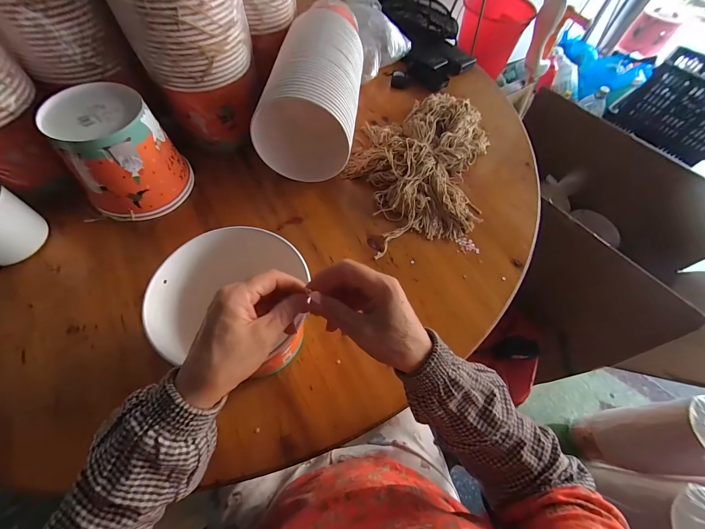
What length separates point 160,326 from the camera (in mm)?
296

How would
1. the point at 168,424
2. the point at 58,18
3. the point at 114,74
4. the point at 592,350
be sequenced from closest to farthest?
the point at 168,424
the point at 58,18
the point at 114,74
the point at 592,350

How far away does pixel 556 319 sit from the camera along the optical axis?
78.8 centimetres

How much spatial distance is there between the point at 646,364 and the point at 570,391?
0.576 m

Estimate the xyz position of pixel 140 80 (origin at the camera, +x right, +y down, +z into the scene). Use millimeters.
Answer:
(-356, -309, 507)

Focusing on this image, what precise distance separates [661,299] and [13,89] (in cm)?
112.1

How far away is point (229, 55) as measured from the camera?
461mm

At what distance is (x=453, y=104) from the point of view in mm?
632

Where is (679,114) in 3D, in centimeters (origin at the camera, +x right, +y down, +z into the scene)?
(146.4, -67.1, 135.0)

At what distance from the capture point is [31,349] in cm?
39.3

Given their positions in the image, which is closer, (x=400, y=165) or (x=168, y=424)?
(x=168, y=424)

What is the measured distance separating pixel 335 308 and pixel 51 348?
1.344ft

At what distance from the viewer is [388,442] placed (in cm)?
53.3

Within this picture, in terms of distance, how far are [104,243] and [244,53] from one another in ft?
1.241

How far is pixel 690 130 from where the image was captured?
1.339 m

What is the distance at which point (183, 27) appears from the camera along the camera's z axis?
403mm

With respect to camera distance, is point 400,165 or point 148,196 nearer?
point 148,196

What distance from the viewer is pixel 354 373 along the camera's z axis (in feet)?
1.343

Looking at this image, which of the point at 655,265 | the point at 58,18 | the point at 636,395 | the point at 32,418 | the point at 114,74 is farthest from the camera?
the point at 636,395

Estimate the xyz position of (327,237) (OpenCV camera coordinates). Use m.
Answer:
(-0.044, -0.047, 0.519)

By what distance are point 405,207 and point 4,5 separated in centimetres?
59.1

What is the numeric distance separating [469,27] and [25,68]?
1.507 metres

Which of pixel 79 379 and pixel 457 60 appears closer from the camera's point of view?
pixel 79 379
